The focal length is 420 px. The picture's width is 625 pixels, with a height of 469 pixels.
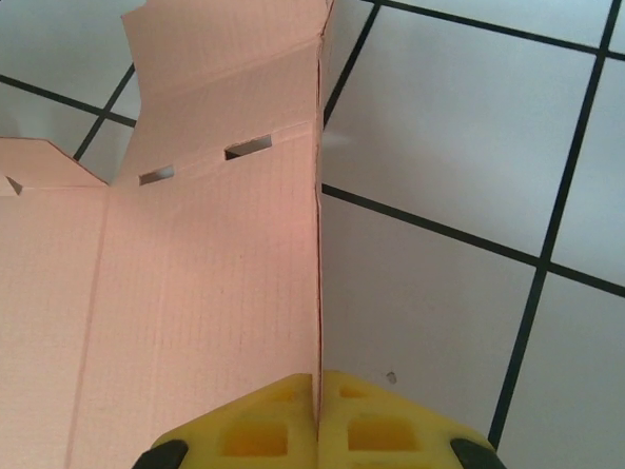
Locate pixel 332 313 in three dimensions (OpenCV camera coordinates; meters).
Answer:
(0.007, 0.029, 0.155)

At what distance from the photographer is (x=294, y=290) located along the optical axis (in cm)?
12.6

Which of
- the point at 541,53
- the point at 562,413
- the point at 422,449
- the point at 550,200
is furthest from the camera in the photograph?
the point at 541,53

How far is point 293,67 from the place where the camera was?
161 mm

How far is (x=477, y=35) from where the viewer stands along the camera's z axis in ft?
0.618

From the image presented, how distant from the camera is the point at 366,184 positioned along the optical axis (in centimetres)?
17.0

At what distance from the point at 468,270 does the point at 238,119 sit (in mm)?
104

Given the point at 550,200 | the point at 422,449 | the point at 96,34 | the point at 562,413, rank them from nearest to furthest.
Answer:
the point at 422,449, the point at 562,413, the point at 550,200, the point at 96,34

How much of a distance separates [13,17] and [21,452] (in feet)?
0.713

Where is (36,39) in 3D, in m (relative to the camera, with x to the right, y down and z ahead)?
(-0.144, -0.102, 0.215)

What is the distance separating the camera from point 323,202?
170 millimetres

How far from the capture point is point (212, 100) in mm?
173

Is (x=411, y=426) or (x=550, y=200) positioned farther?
(x=550, y=200)

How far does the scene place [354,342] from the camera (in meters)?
0.151

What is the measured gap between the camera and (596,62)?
0.178 metres

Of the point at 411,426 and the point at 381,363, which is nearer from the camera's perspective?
the point at 411,426

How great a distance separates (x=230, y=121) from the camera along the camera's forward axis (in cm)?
16.3

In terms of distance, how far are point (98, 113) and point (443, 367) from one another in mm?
187

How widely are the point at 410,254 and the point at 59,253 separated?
0.465 ft

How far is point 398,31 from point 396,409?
0.576 ft

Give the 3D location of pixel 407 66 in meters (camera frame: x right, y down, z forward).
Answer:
(0.042, -0.075, 0.187)

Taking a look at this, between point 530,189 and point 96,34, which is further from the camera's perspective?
point 96,34

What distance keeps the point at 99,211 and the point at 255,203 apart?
75 millimetres
